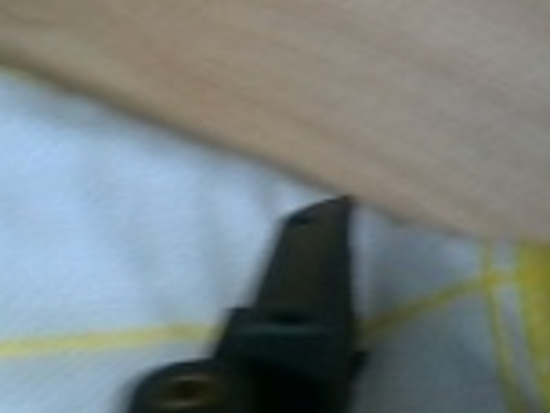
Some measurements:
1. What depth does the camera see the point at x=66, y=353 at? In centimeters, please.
About 10.6 centimeters
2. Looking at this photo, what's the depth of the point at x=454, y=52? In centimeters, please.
About 12.8 centimeters
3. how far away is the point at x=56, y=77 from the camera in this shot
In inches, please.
About 6.2 inches
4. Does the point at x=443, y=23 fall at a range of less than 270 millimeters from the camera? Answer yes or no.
Yes
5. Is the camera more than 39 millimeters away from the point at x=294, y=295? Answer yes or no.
Yes
